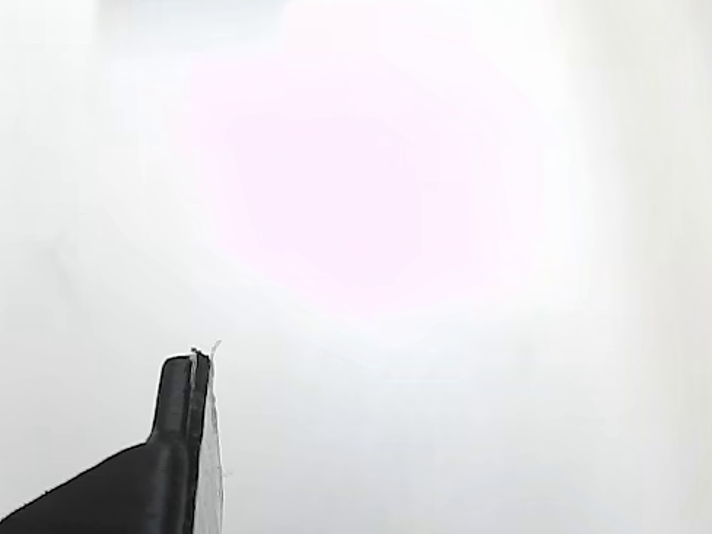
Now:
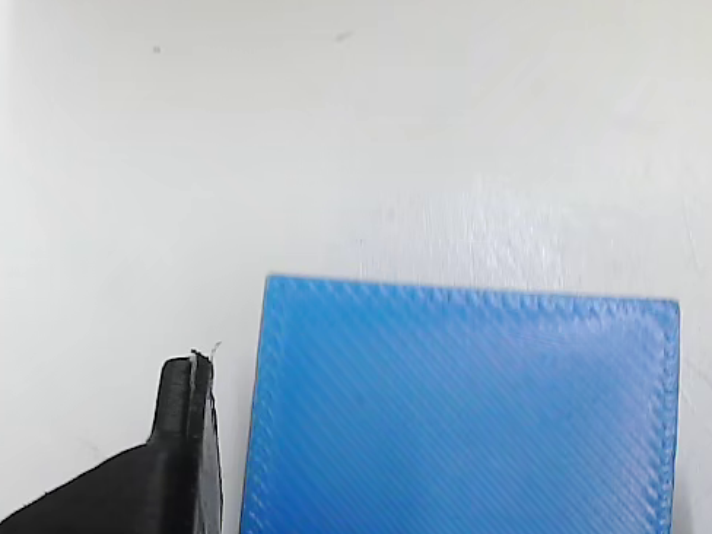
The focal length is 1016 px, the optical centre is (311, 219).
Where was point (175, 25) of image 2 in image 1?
out of view
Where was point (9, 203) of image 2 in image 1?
out of view
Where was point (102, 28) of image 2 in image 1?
out of view
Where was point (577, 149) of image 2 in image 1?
out of view
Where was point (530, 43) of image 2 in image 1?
out of view
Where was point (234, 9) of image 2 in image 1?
out of view
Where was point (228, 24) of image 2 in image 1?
out of view
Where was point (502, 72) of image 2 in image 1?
out of view
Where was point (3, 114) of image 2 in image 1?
out of view
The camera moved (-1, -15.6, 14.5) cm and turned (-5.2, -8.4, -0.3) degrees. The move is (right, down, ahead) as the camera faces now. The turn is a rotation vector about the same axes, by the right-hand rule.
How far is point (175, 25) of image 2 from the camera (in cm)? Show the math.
Same point in image 1: out of view, so can't triangulate
Depth ≈ 21.6 cm
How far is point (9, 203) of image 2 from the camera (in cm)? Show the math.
Same point in image 1: out of view, so can't triangulate
Depth ≈ 20.5 cm
